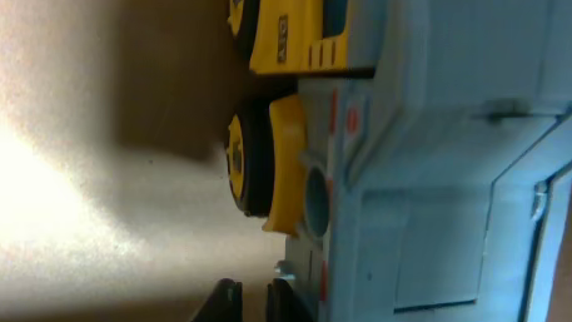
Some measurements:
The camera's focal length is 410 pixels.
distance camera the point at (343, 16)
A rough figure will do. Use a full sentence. The point at (343, 16) lies at roughly 73 mm from the camera.
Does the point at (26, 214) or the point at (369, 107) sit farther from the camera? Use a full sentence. Between the point at (369, 107) and the point at (26, 214), the one that lies farther from the camera is the point at (26, 214).
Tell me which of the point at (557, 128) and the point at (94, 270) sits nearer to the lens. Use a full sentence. Of the point at (557, 128) and the point at (94, 270), the camera is closer to the point at (557, 128).
